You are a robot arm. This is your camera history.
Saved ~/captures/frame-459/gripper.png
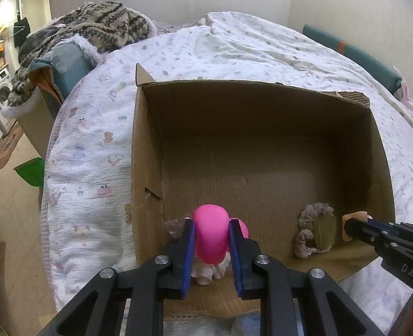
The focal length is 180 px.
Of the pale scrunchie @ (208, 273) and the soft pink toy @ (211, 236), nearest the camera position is the soft pink toy.
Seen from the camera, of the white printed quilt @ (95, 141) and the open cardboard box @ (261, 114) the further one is the white printed quilt.
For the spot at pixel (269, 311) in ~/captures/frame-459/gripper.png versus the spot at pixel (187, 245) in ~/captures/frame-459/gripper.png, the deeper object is the spot at pixel (187, 245) in ~/captures/frame-459/gripper.png.
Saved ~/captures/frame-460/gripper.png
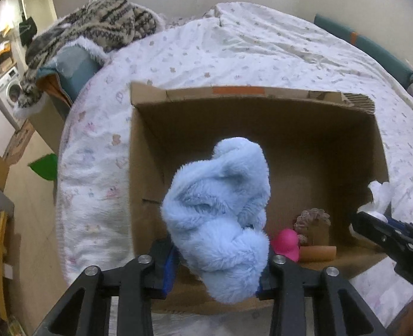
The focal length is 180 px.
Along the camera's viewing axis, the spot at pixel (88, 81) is 15 inches out.
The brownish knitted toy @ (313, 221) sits 8 inches from the camera.
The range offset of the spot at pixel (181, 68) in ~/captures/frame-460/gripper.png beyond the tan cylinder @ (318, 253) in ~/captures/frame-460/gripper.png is 13 inches.
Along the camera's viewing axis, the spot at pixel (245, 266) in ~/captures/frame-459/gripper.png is 3 inches out.
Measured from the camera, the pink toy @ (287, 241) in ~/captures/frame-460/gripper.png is 7 inches away.
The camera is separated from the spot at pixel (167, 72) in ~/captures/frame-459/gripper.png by 20 inches.
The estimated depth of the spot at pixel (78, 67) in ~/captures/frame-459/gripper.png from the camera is 14 inches.
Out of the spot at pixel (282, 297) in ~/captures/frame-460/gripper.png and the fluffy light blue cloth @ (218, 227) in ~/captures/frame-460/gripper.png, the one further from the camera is the fluffy light blue cloth @ (218, 227) in ~/captures/frame-460/gripper.png.
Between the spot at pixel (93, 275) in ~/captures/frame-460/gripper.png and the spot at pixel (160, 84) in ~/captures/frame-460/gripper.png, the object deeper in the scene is the spot at pixel (160, 84) in ~/captures/frame-460/gripper.png.
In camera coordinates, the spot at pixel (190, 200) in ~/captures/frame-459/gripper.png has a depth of 8 inches.
